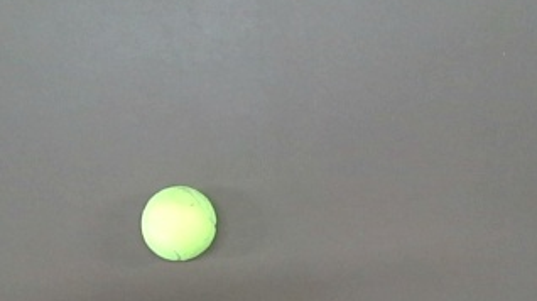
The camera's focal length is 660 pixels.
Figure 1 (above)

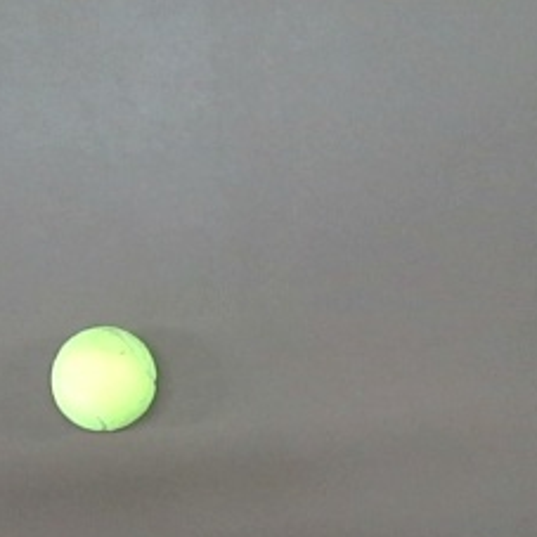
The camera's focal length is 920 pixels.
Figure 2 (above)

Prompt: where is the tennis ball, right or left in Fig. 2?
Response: left

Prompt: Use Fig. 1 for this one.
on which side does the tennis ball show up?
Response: left

